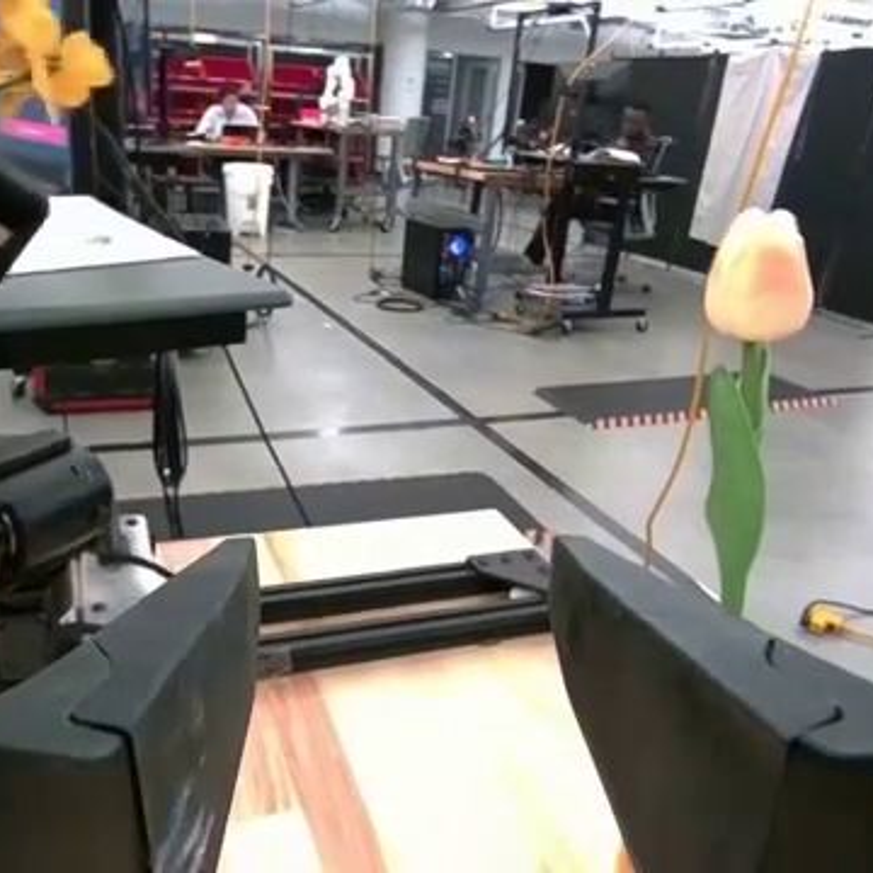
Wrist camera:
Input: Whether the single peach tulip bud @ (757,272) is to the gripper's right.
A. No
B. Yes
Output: B
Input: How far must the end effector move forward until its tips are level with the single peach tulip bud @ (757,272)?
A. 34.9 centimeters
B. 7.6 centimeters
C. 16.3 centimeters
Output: C
